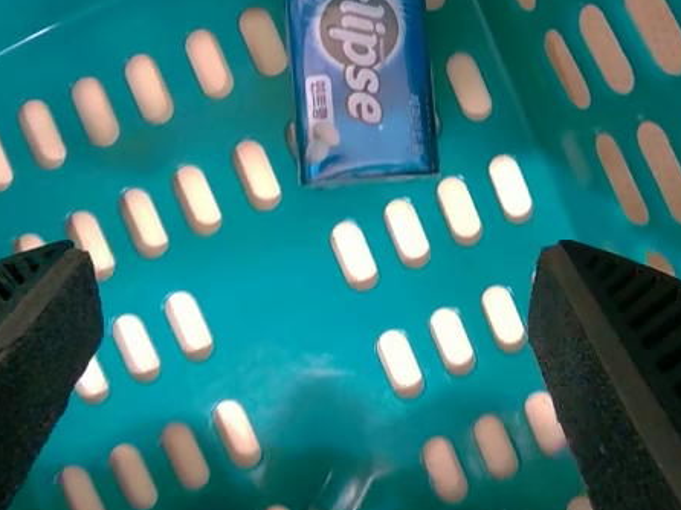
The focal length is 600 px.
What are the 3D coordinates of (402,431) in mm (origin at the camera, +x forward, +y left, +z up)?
(196, -20, -56)

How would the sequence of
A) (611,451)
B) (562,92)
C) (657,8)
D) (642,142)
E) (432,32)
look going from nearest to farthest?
(611,451) → (657,8) → (642,142) → (562,92) → (432,32)

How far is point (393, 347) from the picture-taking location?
193 millimetres

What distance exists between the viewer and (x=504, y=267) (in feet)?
0.626

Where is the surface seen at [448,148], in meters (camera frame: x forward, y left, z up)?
(0.187, -0.034, 0.034)

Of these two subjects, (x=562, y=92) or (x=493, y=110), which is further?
(x=493, y=110)

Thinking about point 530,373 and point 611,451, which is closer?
point 611,451

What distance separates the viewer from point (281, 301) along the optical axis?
0.192 meters

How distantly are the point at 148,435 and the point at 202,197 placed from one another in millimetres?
78

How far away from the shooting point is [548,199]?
0.615 feet

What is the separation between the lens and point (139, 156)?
0.611 feet

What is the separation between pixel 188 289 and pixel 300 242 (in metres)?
0.038

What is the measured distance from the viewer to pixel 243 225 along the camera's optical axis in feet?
0.620

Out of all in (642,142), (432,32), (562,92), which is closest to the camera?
(642,142)

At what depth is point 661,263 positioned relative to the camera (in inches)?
6.05

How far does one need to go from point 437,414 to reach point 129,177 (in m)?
0.124

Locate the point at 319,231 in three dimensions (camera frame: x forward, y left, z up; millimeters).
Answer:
(189, 6, 8)

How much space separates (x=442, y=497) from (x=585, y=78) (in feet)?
0.450

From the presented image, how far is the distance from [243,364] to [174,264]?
38mm

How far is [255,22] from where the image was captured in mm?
182

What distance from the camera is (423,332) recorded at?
19.3cm

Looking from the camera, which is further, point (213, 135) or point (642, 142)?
point (213, 135)

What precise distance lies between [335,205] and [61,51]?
98mm
